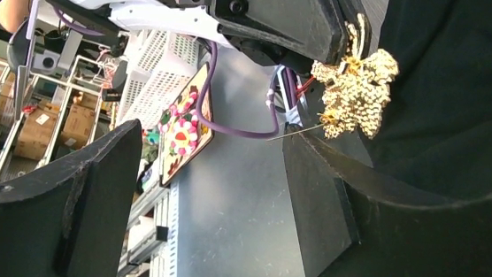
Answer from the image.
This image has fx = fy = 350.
> Sideways move to line up with the cloth at <436, 142>, please. Reply in plain English.
Maybe 19.4 cm right.
> How far past the fingertips, in the pointing direction, is the cloth at <436, 142>? Reply in plain English.
7.5 cm forward.
